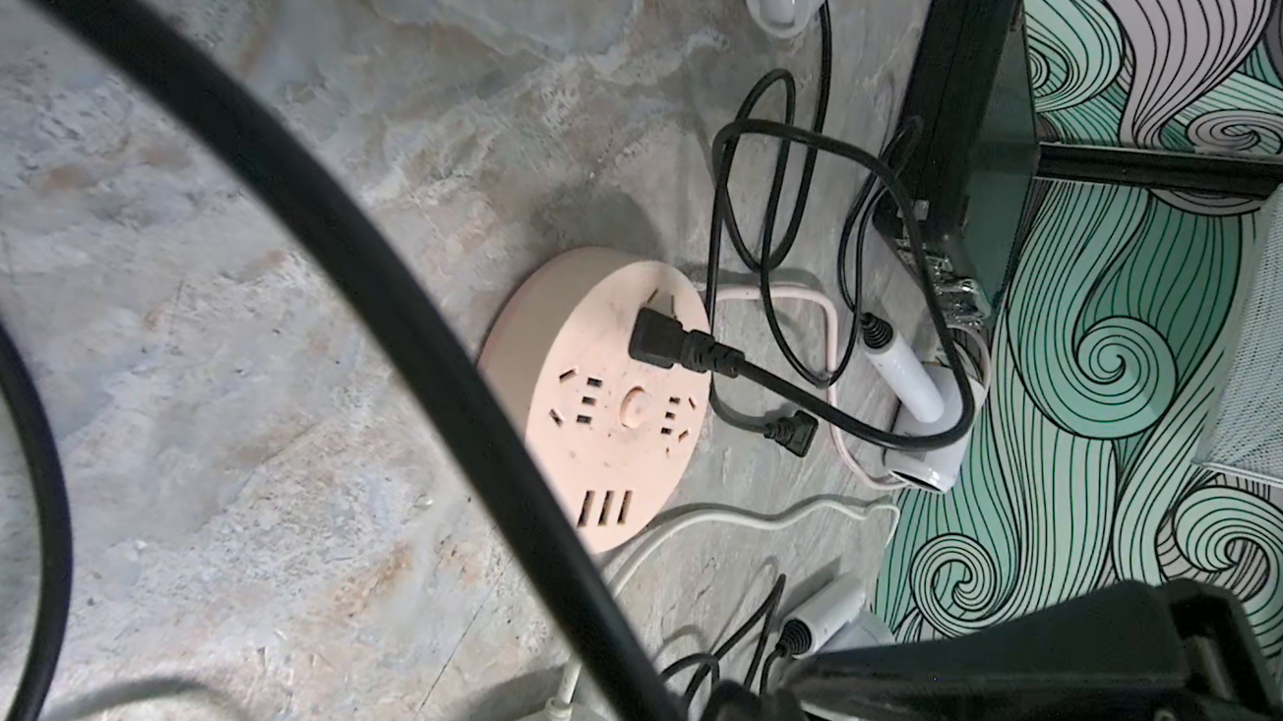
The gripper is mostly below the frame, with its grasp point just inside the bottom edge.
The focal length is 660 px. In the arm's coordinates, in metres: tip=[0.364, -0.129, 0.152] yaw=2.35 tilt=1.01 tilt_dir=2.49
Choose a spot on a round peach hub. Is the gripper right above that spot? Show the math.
Round peach hub: at (602, 404)
Spot straight below the gripper: (244, 444)
Offset right in the picture ≈ 0.099 m
Offset up in the picture ≈ -0.022 m (measured in the arm's xy plane; from this camera angle, the point appears above the landing spot)
Picture right, in the arm's axes = (cos(yaw), sin(yaw)) = (cos(2.35), sin(2.35)) = (-0.703, 0.711)
Picture up, in the arm's axes = (-sin(yaw), cos(yaw)) = (-0.711, -0.703)
Move = offset right × picture right + offset up × picture up = 0.099 × (-0.703, 0.711) + (-0.022) × (-0.711, -0.703) = (-0.054, 0.086) m
New position = tip + move = (0.364, -0.129) + (-0.054, 0.086) = (0.310, -0.043) m
Length of the move = √((-0.054)² + 0.086²) = 0.102 m
Lined up (within 0.02 m)? 0.102 ≥ 0.02, so no
